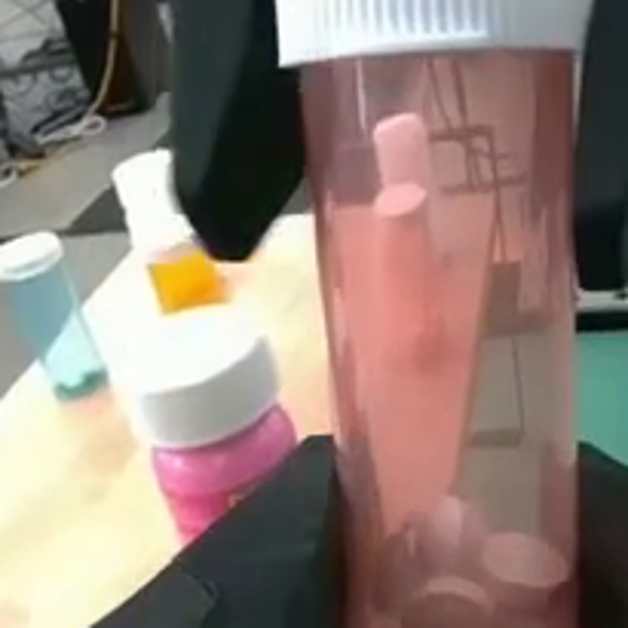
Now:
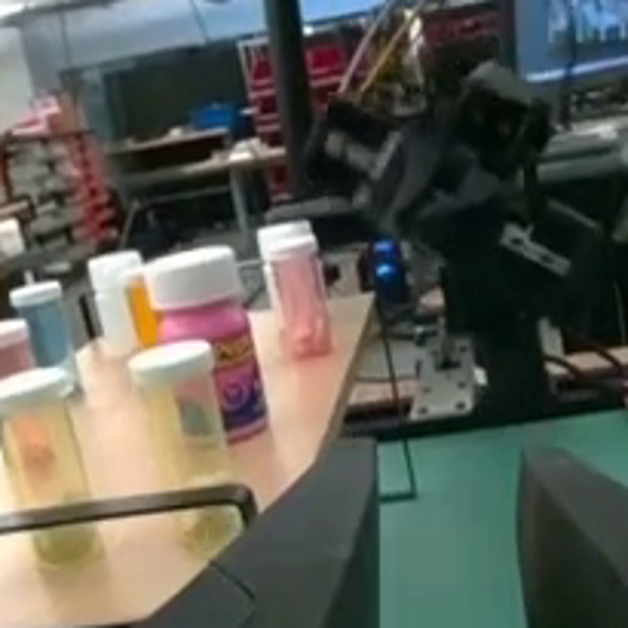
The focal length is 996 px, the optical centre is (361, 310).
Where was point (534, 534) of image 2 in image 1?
on the gripper
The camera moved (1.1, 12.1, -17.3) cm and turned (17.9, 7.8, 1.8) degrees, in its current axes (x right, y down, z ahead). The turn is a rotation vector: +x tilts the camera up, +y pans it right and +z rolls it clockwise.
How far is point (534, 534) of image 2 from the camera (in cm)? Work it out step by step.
Same point in image 1: it moves with the camera, so can't triangulate
Depth ≈ 9.2 cm
